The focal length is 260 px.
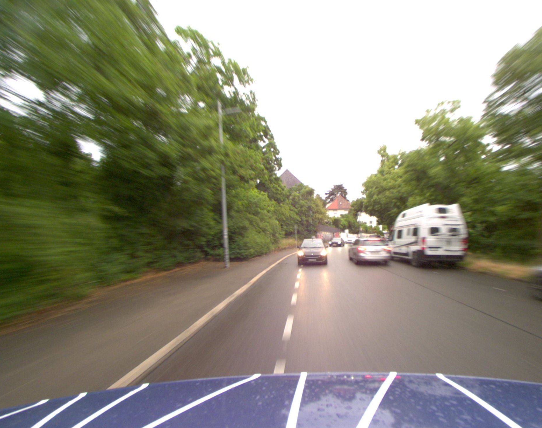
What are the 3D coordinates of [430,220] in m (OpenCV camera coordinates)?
(7.38, 0.31, 11.34)

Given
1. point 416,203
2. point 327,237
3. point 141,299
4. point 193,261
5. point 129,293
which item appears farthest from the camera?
point 327,237

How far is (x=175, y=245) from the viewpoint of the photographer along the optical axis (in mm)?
13731

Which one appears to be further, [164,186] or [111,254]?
[164,186]

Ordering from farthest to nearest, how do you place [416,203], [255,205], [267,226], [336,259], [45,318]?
[255,205], [267,226], [416,203], [336,259], [45,318]

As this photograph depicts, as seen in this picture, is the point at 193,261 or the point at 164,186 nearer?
the point at 164,186

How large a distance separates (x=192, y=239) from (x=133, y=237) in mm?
4615

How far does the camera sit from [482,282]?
8113 millimetres

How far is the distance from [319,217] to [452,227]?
118ft

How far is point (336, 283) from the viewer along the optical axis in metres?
8.80

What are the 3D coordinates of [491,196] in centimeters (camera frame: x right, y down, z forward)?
(1126, -91, 1227)

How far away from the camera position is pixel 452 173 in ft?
43.8

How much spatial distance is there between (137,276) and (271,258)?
32.2 ft

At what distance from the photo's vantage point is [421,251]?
37.0ft

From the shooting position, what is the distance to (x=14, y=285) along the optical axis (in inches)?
237

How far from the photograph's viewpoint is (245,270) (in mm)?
13068

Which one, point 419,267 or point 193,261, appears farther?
point 193,261

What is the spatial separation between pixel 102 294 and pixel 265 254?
1422cm

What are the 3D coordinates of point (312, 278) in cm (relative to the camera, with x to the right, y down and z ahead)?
(170, 259, 1031)

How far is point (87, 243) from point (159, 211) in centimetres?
514

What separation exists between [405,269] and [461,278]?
112 inches

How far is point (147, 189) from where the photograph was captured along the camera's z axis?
35.6ft

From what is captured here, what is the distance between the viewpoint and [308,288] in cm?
821
